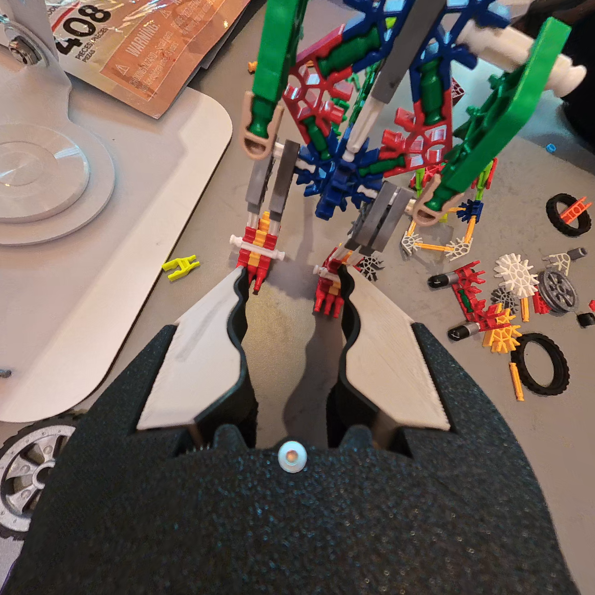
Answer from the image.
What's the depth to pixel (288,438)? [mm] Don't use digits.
one hundred thirty-seven millimetres

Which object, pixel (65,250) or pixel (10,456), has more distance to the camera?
pixel (65,250)

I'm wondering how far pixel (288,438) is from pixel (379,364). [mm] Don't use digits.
eighty-eight millimetres

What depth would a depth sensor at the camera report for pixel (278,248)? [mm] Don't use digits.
one hundred sixty-eight millimetres

